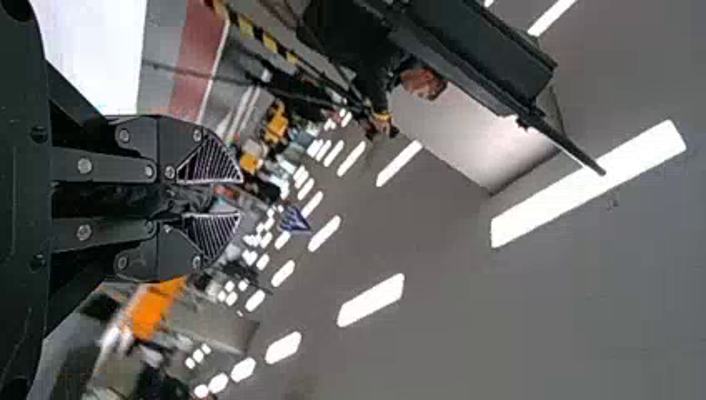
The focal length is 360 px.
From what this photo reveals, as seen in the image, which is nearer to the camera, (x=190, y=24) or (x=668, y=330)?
(x=668, y=330)

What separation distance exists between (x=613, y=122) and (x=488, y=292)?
137.0cm

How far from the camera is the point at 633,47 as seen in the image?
8.211 feet

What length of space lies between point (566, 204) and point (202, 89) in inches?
148.90

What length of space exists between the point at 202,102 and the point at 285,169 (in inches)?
249.00

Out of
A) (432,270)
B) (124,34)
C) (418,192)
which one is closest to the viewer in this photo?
(124,34)

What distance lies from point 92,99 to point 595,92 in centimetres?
304.1

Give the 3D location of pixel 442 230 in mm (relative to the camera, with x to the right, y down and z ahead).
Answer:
(844, 306, 3435)

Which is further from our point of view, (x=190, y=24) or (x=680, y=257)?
(x=190, y=24)

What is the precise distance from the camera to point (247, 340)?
24.057 ft

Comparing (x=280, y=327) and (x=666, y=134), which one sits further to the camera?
(x=280, y=327)

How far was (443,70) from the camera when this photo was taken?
1.69 metres

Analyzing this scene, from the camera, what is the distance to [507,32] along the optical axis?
1541mm

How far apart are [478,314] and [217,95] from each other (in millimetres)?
4156

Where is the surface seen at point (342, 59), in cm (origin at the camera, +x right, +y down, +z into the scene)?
(-6.2, -76.3, 196.5)

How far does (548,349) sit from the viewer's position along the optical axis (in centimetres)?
183.8

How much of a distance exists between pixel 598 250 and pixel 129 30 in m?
2.20

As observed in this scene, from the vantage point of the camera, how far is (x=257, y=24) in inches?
94.89

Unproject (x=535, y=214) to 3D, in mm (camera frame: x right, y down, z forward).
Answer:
(1248, 106, 2463)

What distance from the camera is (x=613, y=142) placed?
2218 millimetres

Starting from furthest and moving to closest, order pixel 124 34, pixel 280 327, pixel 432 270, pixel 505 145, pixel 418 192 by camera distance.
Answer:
pixel 280 327 → pixel 418 192 → pixel 432 270 → pixel 505 145 → pixel 124 34

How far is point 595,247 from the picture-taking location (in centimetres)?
192.3

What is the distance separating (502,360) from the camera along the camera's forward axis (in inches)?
80.84
